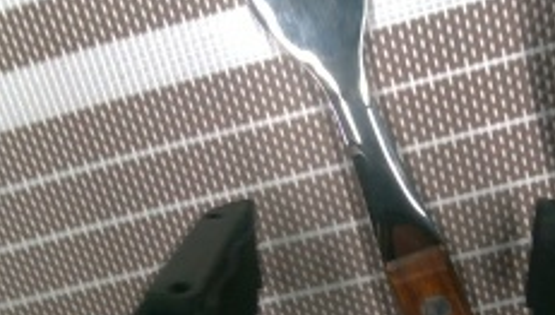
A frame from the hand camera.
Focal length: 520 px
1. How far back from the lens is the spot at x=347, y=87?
10.7 cm
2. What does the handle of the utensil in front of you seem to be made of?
The handle seems to be made of wood.
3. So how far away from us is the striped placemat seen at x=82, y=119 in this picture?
11.9 cm
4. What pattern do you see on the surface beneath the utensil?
Brown and white stripes
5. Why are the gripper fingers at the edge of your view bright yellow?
They're black, not yellow.
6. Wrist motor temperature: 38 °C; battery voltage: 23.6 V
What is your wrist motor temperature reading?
My wrist motor temperature is 38 °C.
